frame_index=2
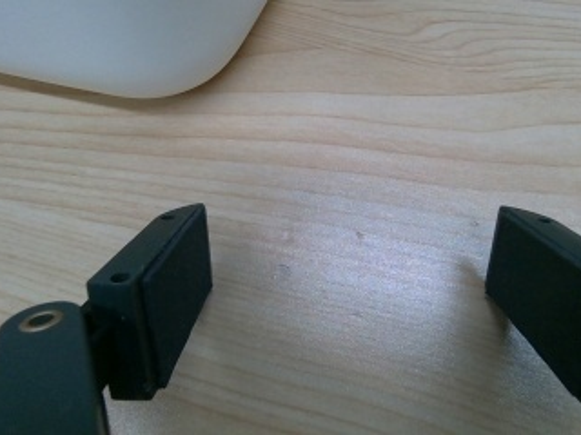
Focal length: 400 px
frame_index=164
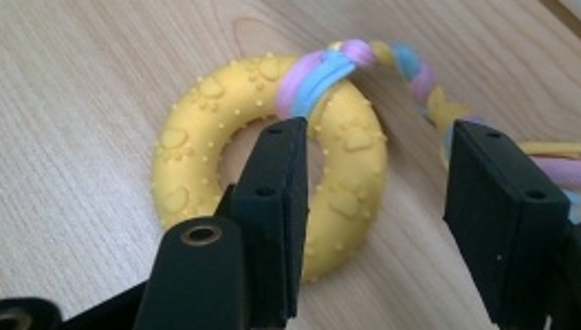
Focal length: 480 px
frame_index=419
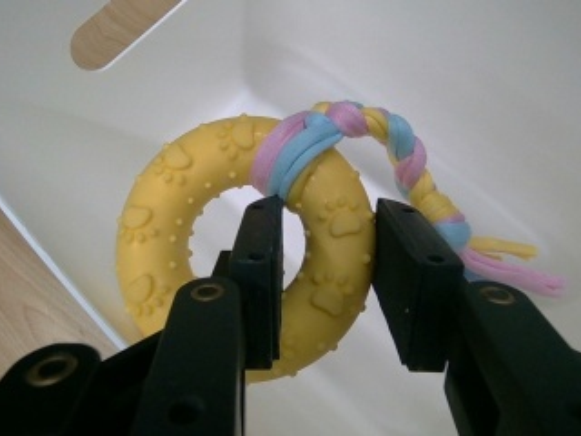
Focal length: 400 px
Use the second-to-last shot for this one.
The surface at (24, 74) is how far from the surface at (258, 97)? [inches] 3.6
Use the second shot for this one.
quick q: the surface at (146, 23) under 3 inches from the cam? no
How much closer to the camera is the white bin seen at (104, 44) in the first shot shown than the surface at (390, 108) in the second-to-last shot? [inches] 1.6
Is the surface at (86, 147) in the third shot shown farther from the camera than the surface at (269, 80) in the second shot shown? yes
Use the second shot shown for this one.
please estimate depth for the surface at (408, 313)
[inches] 5.4
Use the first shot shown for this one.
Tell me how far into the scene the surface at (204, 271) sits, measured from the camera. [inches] 3.8
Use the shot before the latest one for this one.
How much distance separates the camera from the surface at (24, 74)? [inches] 6.9
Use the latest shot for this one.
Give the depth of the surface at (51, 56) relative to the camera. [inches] 6.8
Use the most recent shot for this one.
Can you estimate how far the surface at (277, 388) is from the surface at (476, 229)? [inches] 6.0
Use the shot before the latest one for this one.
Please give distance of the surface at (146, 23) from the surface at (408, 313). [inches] 5.2
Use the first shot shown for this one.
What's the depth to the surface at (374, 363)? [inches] 3.7
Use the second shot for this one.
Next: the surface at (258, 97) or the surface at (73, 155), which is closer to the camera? surface at (258, 97)
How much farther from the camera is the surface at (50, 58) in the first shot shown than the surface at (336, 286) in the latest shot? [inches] 1.1
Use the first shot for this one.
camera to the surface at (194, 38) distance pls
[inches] 4.5
